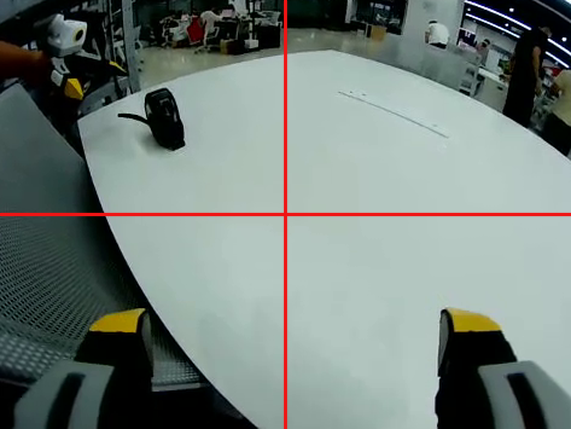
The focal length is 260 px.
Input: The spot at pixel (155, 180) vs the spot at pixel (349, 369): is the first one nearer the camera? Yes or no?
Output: No
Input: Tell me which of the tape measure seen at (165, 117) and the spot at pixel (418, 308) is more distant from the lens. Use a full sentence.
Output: In this photo, of the tape measure seen at (165, 117) and the spot at pixel (418, 308), the more distant one is the tape measure seen at (165, 117).
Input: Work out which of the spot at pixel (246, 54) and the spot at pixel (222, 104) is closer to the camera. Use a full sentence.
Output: Between the spot at pixel (222, 104) and the spot at pixel (246, 54), the nearer to the camera turns out to be the spot at pixel (222, 104).
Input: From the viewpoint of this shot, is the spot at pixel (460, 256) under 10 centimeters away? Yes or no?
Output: No
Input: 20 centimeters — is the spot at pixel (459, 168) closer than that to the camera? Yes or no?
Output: No
